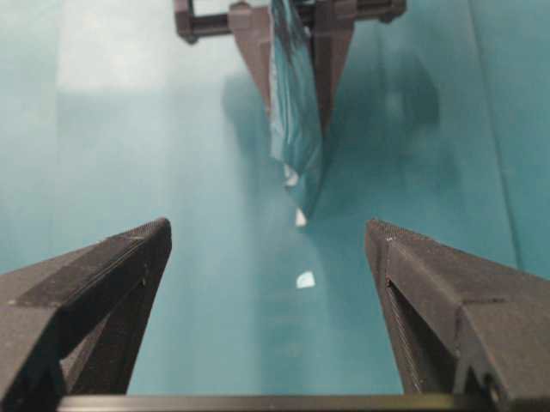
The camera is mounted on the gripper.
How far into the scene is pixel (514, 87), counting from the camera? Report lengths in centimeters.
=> 42.6 centimeters
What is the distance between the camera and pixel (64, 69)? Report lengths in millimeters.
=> 451 millimeters
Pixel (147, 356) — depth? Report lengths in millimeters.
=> 395 millimeters
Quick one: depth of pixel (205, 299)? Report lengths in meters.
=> 0.402 meters
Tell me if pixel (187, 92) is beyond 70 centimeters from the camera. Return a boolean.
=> false
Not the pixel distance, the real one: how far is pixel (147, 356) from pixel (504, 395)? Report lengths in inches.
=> 13.7 inches
